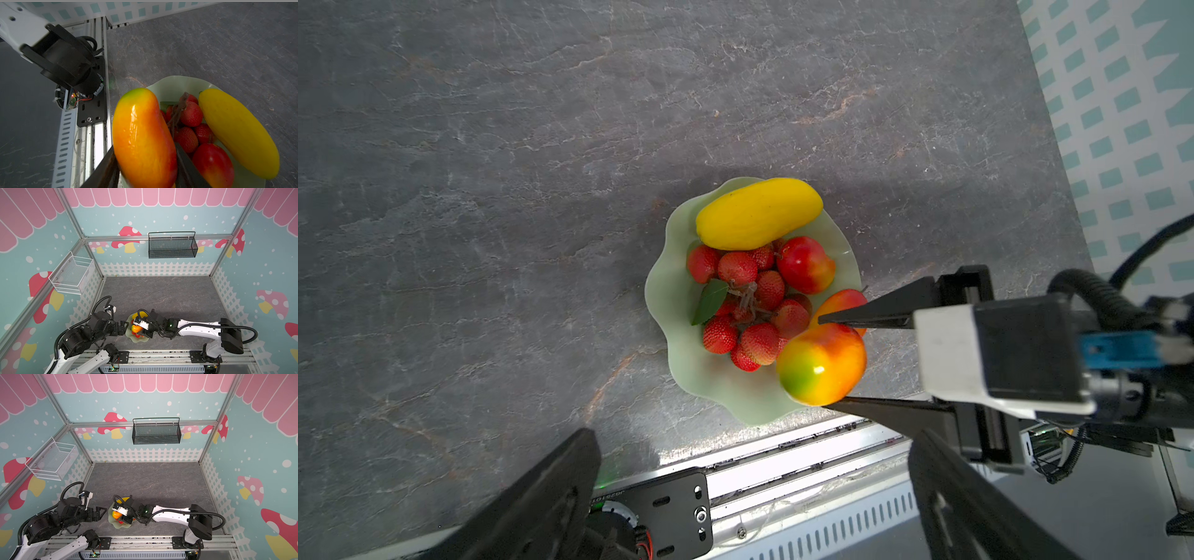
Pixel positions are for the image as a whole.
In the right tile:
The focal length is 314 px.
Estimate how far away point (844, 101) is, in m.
0.475
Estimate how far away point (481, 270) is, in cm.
29.5
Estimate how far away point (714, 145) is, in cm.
39.4
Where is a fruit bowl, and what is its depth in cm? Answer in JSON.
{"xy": [674, 291], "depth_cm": 29.9}
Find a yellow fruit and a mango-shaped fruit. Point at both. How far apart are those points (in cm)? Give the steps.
Yellow fruit: pixel (759, 214), depth ≈ 28.3 cm
Mango-shaped fruit: pixel (822, 374), depth ≈ 18.7 cm
Offset in the image plane ≈ 11.1 cm
Depth offset = 28.3 − 18.7 = 9.6 cm
Distance = √(offset in the image plane² + depth offset²) = √(11.1² + 9.6²) = 14.7 cm
